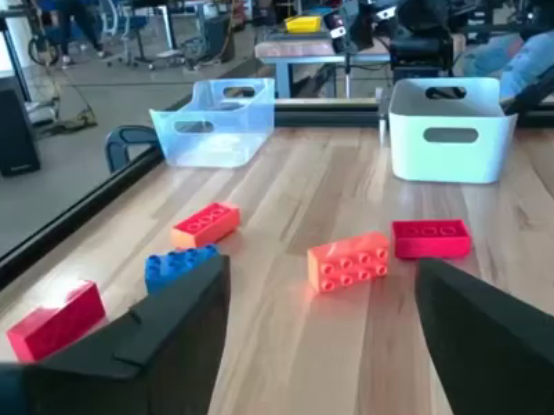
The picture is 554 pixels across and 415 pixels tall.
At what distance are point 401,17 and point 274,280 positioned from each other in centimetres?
35.2

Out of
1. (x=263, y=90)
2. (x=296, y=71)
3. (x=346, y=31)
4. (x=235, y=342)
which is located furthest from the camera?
(x=296, y=71)

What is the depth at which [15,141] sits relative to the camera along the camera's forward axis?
2.999 metres

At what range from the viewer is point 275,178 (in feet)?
1.876

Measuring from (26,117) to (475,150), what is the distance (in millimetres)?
3174

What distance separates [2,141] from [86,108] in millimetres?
982

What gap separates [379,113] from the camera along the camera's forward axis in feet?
2.334

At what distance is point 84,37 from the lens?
14.315 ft

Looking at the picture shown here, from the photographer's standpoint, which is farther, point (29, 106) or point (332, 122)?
point (29, 106)

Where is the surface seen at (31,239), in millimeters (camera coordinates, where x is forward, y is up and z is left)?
(444, -31, 241)

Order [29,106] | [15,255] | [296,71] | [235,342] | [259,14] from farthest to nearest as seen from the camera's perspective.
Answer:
[259,14], [29,106], [296,71], [15,255], [235,342]

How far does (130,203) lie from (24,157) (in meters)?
2.968

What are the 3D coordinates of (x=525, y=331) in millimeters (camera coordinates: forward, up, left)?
(68, -19, -39)

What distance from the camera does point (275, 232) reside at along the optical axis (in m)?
0.451

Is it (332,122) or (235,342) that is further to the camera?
(332,122)

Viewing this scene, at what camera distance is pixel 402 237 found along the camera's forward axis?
386 mm

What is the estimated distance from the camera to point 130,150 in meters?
0.680

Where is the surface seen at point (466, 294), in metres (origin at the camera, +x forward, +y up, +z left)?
(0.083, -0.016, -0.035)

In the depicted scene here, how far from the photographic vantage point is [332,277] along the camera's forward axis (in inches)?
14.02

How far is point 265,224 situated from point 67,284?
0.637ft

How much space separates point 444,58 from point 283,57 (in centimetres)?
132.4

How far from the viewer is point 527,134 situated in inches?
24.96

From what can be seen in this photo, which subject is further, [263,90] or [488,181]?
[263,90]
